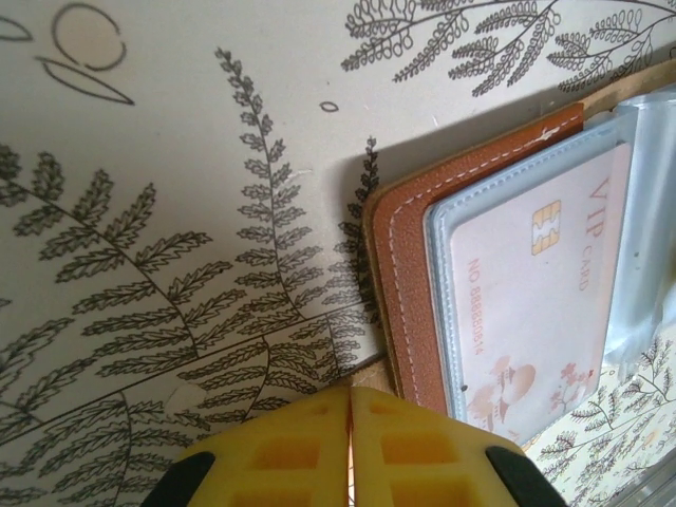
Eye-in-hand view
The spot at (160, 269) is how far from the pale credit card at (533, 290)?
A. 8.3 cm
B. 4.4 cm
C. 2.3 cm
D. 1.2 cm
A
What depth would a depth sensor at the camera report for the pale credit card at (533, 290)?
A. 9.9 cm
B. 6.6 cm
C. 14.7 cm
A
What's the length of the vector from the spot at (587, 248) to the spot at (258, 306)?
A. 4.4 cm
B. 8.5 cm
B
